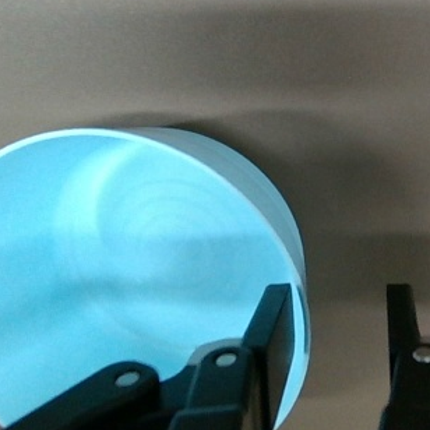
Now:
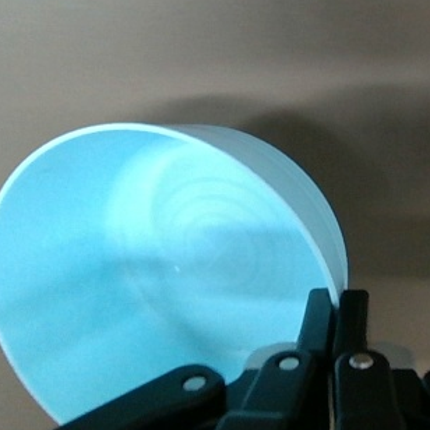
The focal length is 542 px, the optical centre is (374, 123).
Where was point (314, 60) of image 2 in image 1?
[119, 80]
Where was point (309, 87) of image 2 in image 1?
[113, 107]
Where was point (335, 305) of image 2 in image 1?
on the gripper
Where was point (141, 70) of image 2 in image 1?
out of view
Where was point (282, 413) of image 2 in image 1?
on the gripper
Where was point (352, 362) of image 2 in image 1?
on the gripper
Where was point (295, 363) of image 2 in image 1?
on the gripper
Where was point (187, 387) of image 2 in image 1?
on the gripper
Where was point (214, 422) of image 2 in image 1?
on the gripper
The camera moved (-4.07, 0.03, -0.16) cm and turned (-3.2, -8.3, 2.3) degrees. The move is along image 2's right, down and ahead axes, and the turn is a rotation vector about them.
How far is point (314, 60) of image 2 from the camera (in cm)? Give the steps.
In image 1: (119, 80)
Lens distortion: small
Corrected for the turn = (119, 80) rotated by (3.2, 8.3, -2.3) degrees = (206, 61)
Shift in x = 206 - 314 = -108 px
Pixels from centre = 206 - 374 = -168 px
Depth = (focal length × move right - pixels from centre × move ahead) / shift = (542 × (-4.07) - (-168) × (-0.16)) / (-108) = (-2205.94 - 26.88) / (-108) = -2232.82 / (-108) = 20.7 cm
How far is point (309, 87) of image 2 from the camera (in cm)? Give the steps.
In image 1: (113, 107)
Lens distortion: small
Corrected for the turn = (113, 107) rotated by (3.2, 8.3, -2.3) degrees = (202, 87)
Shift in x = 202 - 309 = -107 px
Pixels from centre = 202 - 374 = -172 px
Depth = (focal length × move right - pixels from centre × move ahead) / shift = (542 × (-4.07) - (-172) × (-0.16)) / (-107) = (-2205.94 - 27.52) / (-107) = -2233.46 / (-107) = 20.9 cm
